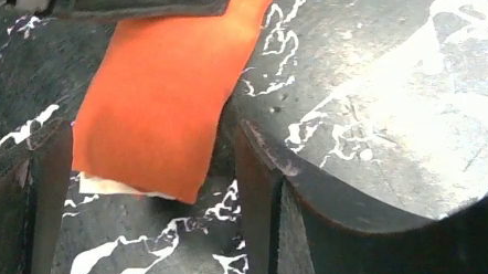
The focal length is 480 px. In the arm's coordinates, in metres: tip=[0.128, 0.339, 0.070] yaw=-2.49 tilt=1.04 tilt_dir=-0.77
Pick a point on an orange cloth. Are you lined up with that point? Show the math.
Orange cloth: pixel (167, 76)
Spot straight below the gripper: (171, 131)
Offset right in the picture ≈ -0.001 m
Offset up in the picture ≈ 0.020 m
Picture right, in the arm's axes = (cos(yaw), sin(yaw)) = (cos(-2.49), sin(-2.49)) = (-0.795, -0.606)
Picture up, in the arm's axes = (-sin(yaw), cos(yaw)) = (0.606, -0.795)
Move = offset right × picture right + offset up × picture up = -0.001 × (-0.795, -0.606) + 0.020 × (0.606, -0.795) = (0.013, -0.015) m
Target = tip + move = (0.128, 0.339) + (0.013, -0.015) = (0.141, 0.324) m
Length of the move = √(0.013² + (-0.015)²) = 0.01985 m
Lined up (within 0.02 m)? 0.01985 < 0.02, so yes
